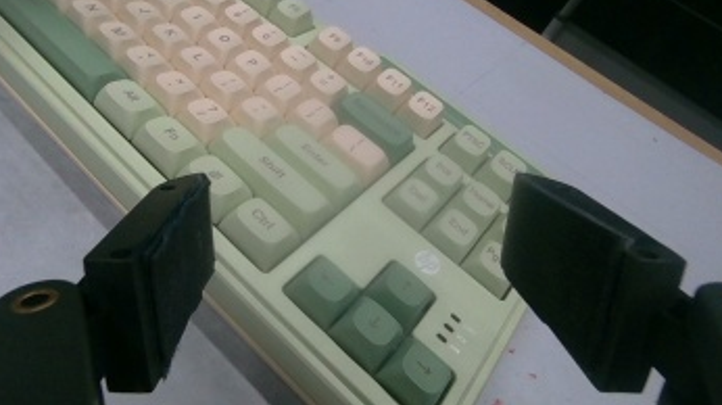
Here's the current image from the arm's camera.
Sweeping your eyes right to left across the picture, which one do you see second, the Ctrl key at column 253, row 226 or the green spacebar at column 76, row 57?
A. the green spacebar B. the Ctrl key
A. the green spacebar
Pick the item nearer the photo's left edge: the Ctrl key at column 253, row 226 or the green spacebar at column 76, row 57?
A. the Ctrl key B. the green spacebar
B. the green spacebar
